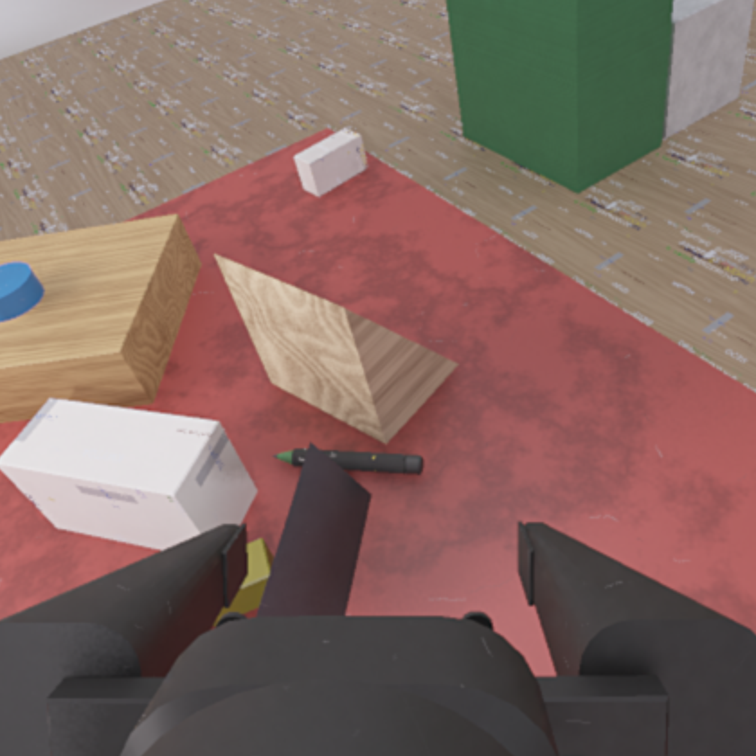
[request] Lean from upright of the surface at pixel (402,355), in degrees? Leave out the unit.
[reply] 0
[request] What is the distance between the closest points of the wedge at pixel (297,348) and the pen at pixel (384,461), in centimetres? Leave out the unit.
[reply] 1.1
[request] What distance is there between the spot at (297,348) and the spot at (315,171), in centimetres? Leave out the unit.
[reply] 25.3
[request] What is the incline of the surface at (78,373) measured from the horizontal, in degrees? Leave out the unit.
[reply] 90
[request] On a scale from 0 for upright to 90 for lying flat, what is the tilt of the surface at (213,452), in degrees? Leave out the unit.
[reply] 1
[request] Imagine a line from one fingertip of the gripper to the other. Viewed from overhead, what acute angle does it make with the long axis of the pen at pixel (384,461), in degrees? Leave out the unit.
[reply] 11
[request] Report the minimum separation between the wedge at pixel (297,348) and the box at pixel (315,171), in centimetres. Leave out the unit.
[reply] 16.7
